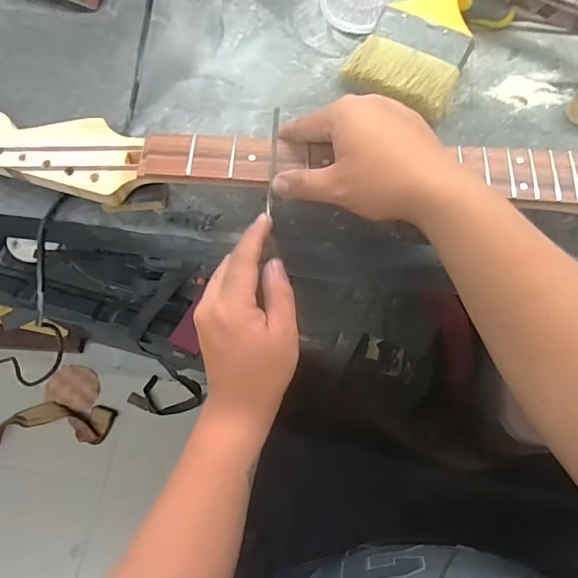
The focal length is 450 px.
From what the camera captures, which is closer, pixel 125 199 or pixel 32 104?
pixel 125 199

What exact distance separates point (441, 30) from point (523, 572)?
1.684 feet

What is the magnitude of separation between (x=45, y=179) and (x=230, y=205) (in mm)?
157

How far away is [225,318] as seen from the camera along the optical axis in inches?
13.36

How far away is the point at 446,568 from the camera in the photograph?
0.338 metres

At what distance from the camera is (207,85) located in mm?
490

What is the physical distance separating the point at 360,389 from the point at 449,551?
0.370 m

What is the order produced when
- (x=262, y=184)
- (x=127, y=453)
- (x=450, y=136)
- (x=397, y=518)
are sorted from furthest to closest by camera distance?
(x=127, y=453) > (x=397, y=518) > (x=450, y=136) > (x=262, y=184)

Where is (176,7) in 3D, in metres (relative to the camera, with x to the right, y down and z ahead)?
(-0.122, -0.309, 0.542)

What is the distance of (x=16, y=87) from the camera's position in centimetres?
49.4

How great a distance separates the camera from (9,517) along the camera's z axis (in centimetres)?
100.4

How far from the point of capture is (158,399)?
1.101m

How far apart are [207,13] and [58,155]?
250mm

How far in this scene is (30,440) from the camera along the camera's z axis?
3.447ft

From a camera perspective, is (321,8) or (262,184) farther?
(321,8)

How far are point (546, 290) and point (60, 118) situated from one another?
463 millimetres

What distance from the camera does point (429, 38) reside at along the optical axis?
46.7 centimetres

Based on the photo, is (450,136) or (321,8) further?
(321,8)

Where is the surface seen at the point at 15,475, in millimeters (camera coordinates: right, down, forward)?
(-614, 424, 1030)

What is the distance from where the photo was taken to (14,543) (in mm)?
992

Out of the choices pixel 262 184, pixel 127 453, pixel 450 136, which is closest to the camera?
pixel 262 184

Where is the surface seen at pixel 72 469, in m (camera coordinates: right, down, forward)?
(-0.495, 0.421, 1.045)

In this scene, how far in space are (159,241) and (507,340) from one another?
32.2cm
